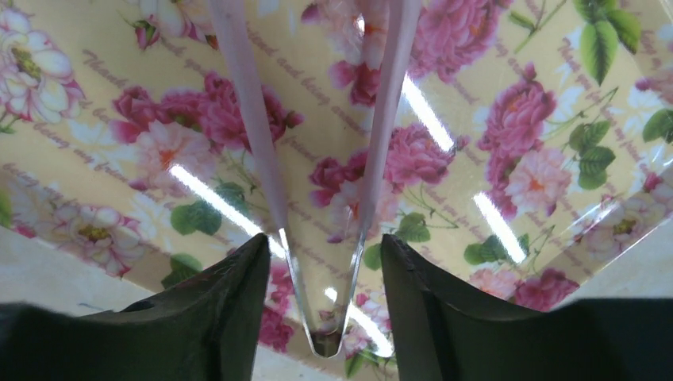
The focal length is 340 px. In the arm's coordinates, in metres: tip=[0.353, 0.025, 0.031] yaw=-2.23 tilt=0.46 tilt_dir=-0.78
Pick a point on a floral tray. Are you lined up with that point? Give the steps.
Floral tray: pixel (522, 198)
Where the gripper would land: (326, 230)
Gap right in the image ≈ 0.092 m
Gap up in the image ≈ 0.012 m
Image right, in the arm's axes = (cos(yaw), sin(yaw)) = (cos(-2.23), sin(-2.23)) = (-0.612, -0.790)
Image up, in the arm's axes = (-sin(yaw), cos(yaw)) = (0.790, -0.612)
Move = gap right * image right + gap up * image up = 0.092 * (-0.612, -0.790) + 0.012 * (0.790, -0.612) = (-0.047, -0.080) m
New position = tip + move = (0.353, 0.025) + (-0.047, -0.080) = (0.306, -0.055) m
Length of the move = sqrt((-0.047)^2 + (-0.080)^2) = 0.093 m
Lined up (within 0.02 m)? 0.093 >= 0.02, so no
